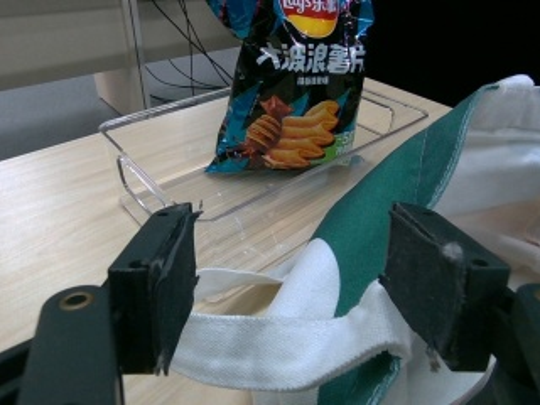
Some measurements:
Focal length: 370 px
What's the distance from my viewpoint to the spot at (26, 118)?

180.0 centimetres.

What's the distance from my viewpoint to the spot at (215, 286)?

23.6 centimetres.

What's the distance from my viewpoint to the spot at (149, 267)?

6.9 centimetres.

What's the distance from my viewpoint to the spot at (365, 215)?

17.0 centimetres.

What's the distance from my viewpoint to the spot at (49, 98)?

199.8 centimetres.

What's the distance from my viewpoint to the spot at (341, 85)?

32.1 centimetres.

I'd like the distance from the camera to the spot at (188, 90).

209.2 centimetres.

